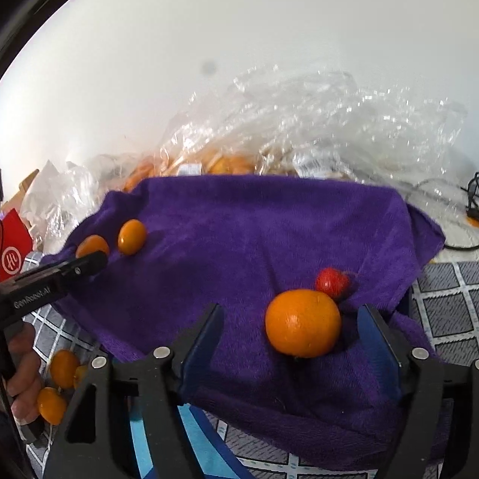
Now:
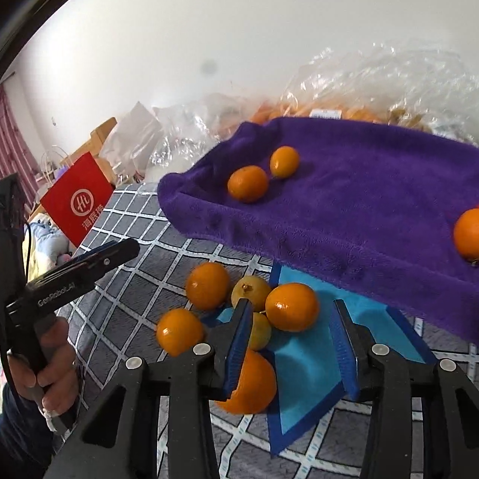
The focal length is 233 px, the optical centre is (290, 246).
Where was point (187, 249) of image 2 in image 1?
[62, 329]
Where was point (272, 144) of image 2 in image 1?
[136, 211]
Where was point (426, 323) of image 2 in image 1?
[230, 427]
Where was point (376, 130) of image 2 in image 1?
[230, 183]
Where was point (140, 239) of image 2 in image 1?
[37, 313]
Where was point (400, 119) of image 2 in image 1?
[263, 163]
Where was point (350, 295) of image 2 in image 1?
hidden
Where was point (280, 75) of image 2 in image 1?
[164, 126]
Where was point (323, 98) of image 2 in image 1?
[191, 149]
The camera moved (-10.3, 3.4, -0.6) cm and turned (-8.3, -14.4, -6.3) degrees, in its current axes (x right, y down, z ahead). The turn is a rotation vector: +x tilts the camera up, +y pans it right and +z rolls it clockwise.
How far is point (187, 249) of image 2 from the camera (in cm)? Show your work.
In image 1: (62, 329)
Lens distortion: too large to triangulate
Depth ≈ 21.2 cm
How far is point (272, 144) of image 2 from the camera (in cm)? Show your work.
In image 1: (136, 211)
Lens distortion: too large to triangulate
Depth ≈ 29.4 cm
